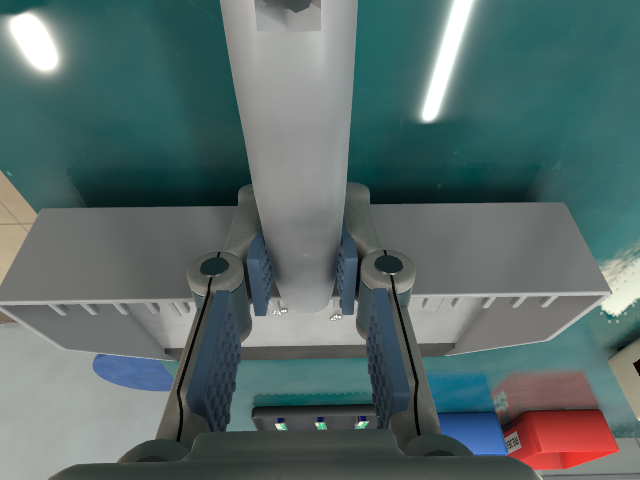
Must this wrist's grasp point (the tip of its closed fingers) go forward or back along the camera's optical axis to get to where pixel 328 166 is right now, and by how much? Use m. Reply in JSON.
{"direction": "back", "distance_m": 0.057}

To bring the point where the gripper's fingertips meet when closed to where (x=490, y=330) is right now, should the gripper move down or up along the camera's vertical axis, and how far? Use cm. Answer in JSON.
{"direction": "down", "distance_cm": 6.2}

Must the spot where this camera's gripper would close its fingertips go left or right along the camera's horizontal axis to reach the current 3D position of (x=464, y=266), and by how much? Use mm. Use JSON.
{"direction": "right", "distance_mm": 65}

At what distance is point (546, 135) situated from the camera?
16.5 cm

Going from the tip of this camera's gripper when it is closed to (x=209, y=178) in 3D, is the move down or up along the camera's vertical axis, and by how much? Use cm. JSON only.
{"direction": "up", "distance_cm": 2.7}

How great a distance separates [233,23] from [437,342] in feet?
0.991

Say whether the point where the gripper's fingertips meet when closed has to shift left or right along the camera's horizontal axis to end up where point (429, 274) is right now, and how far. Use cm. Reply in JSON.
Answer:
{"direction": "right", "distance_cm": 5.0}

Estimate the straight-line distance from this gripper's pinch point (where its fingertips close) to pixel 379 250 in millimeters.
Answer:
36

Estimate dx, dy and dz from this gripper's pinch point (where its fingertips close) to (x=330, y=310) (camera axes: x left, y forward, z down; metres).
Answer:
(-0.013, 0.123, 0.051)

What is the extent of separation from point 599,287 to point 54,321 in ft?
0.784

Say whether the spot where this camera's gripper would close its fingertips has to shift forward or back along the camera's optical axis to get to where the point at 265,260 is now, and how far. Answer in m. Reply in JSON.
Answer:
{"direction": "back", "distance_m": 0.023}

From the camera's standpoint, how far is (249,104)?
65mm

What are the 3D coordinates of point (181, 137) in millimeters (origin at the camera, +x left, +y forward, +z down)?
(59, 162, -44)

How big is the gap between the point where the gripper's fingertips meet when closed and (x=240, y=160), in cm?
5.8

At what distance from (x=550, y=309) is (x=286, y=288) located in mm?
138

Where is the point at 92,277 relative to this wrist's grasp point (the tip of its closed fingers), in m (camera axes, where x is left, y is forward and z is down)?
(0.086, 0.016, 0.018)

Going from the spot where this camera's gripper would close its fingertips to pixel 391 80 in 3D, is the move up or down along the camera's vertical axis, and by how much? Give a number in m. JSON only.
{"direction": "up", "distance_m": 0.058}

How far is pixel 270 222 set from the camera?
0.096m

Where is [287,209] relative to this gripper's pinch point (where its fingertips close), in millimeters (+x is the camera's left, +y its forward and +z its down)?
(2, -48, -4)

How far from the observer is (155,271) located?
15.4cm
